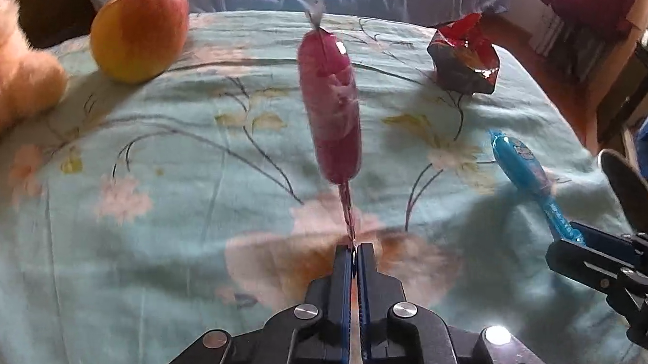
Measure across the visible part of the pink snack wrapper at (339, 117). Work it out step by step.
Physical span: about 1.7 cm
Edges: (309, 124), (359, 114)
Span in pixels = sqrt((359 - 309)^2 + (124 - 114)^2) = 51 px
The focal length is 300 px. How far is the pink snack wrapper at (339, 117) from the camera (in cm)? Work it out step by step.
Depth = focal length * physical span / span in pixels = 300 * 1.7 / 51 = 10.0 cm
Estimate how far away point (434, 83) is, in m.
0.246
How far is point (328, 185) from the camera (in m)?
0.162
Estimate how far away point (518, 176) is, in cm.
15.5
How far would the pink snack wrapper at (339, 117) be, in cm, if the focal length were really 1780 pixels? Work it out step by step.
Depth = focal length * physical span / span in pixels = 1780 * 1.7 / 51 = 59.3 cm
